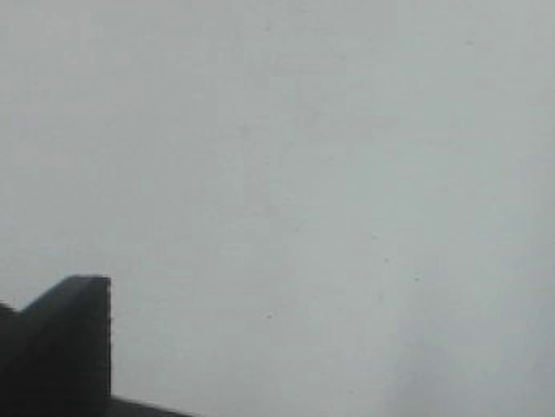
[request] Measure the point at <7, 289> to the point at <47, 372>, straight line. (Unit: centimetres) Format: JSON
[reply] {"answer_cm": 25.0}
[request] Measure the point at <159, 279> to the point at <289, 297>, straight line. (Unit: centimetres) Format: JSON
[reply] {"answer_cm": 5.3}
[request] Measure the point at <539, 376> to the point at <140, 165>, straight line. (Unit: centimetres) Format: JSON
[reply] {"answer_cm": 18.4}
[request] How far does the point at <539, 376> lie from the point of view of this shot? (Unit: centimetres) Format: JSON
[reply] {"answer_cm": 31.5}
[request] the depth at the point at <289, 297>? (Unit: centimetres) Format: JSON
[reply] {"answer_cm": 32.8}
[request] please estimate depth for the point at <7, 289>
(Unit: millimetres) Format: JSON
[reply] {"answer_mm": 337}
